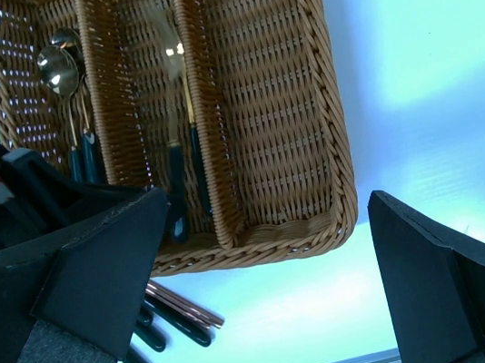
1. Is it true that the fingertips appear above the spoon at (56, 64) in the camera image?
no
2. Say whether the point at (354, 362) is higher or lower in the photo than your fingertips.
lower
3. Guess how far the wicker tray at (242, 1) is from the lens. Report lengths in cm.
30.7 centimetres
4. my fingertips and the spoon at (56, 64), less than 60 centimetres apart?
yes
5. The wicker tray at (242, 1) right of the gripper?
no
